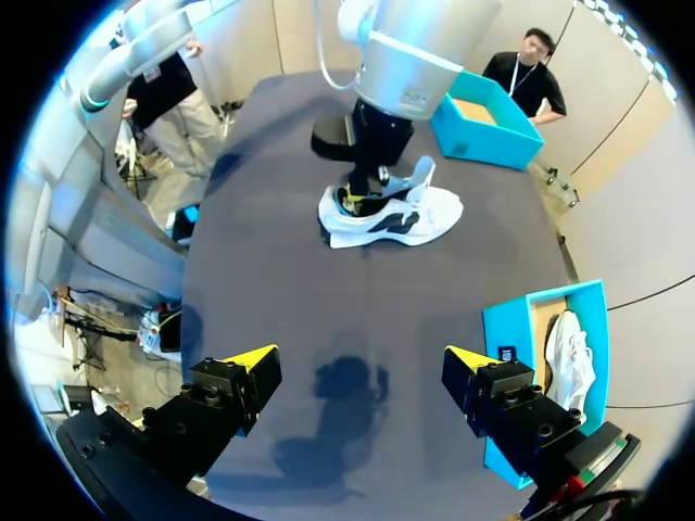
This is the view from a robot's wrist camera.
the spot at pixel column 175, row 202/the spot at pixel column 315, row 161 closer to camera:
spot at pixel column 315, row 161
the spot at pixel column 261, row 236 observed depth (centimetres):
44.6
depth of the spot at pixel column 449, row 417 (centimetres):
35.0
the spot at pixel column 201, row 156 range from camera (centimetres):
112.2
nearer the camera, the spot at pixel column 366, row 75 or the spot at pixel column 427, row 335:
spot at pixel column 366, row 75
